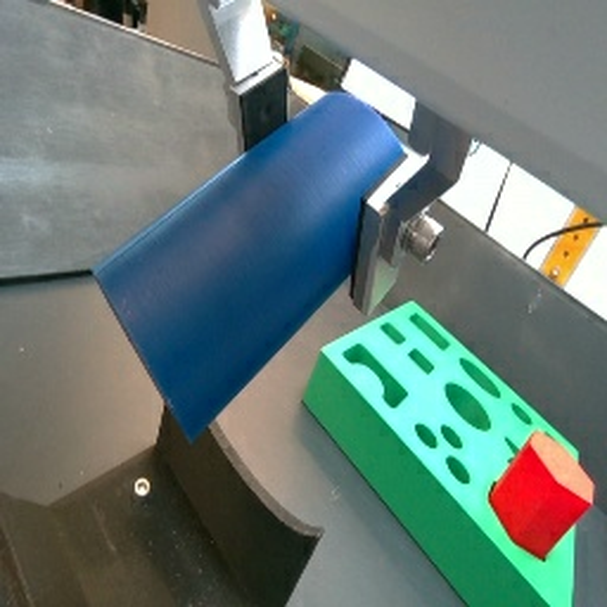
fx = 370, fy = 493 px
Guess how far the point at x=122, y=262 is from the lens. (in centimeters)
10.2 centimeters
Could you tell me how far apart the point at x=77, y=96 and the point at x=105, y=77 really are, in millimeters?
40 millimeters
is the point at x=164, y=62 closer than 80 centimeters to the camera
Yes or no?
Yes
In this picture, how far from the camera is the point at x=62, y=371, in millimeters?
275 millimeters
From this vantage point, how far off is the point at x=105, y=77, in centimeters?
39.3 centimeters
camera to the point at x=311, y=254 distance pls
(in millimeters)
111 millimeters
